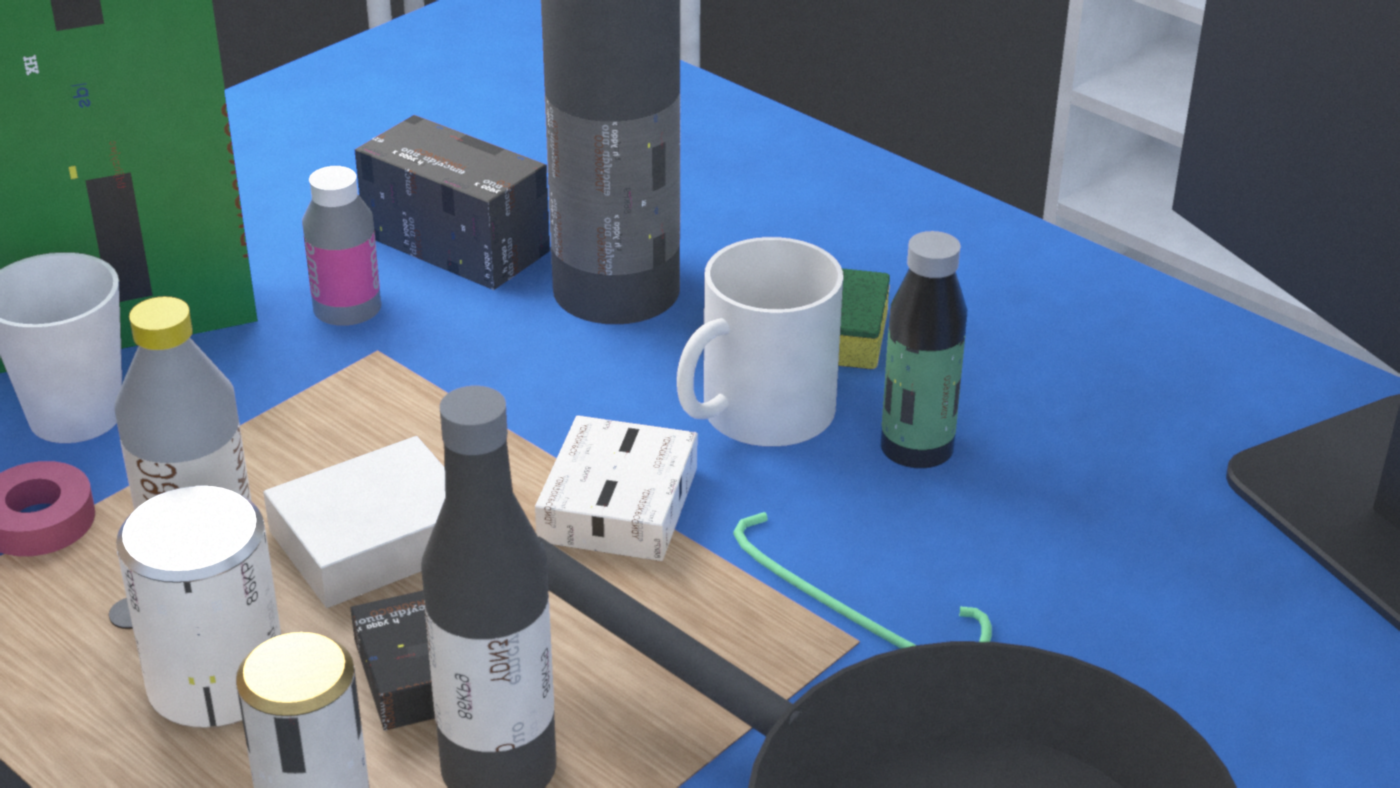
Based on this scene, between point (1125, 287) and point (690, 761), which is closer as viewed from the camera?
point (690, 761)

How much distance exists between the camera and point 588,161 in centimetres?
133.1

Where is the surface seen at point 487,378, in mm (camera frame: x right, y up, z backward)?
(-138, 10, -1352)

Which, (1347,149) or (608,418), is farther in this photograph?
(608,418)

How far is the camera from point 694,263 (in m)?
1.465

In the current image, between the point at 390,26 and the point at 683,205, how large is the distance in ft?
1.255

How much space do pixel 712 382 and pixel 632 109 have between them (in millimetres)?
180

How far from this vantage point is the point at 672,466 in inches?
48.49

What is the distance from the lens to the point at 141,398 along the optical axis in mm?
1087

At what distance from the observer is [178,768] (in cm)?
107.2

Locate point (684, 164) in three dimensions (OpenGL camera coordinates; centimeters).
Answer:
(-1.2, 17.4, -157.7)

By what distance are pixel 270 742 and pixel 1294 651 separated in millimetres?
564

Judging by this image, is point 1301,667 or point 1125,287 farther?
point 1125,287

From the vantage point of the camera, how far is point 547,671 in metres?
1.024

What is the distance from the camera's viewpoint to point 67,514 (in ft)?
3.957

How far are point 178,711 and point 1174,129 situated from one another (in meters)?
1.525

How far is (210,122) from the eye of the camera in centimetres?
130.8
